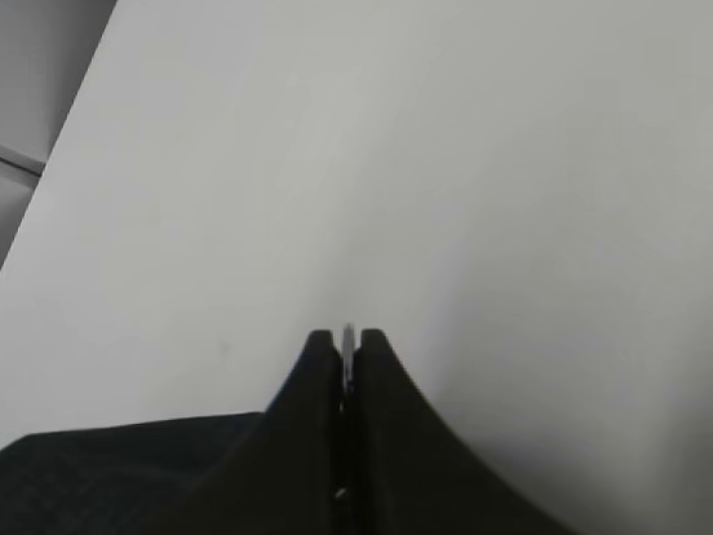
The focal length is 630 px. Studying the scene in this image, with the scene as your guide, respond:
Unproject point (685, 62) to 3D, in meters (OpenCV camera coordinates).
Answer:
(0.124, -0.077, 0.239)

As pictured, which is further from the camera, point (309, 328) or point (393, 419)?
point (309, 328)

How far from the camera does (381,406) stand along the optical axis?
90 millimetres

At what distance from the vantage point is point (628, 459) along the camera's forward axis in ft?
0.70

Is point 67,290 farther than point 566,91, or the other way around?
point 67,290

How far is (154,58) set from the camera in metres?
0.55

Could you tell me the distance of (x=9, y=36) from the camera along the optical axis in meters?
0.62

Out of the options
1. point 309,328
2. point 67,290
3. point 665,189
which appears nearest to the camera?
point 665,189

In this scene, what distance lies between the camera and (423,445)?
0.08 metres

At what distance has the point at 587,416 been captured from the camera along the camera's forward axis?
0.742 ft

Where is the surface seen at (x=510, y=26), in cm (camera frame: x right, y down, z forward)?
(7.3, -11.4, 29.8)

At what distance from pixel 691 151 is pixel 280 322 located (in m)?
0.21

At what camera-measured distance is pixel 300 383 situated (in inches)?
3.77

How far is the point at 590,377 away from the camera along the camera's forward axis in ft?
0.75

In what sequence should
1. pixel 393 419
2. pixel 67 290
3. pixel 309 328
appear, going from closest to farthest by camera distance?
pixel 393 419
pixel 309 328
pixel 67 290

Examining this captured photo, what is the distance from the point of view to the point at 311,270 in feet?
1.10

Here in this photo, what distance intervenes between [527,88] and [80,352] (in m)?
0.36

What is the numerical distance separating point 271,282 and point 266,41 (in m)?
0.19

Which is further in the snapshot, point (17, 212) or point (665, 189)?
point (17, 212)

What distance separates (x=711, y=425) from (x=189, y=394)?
0.876 ft

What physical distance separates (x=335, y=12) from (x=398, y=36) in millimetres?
69

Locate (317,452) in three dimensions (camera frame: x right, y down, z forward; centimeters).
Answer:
(-0.5, 2.3, 7.9)

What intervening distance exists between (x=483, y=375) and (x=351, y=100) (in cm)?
18.0
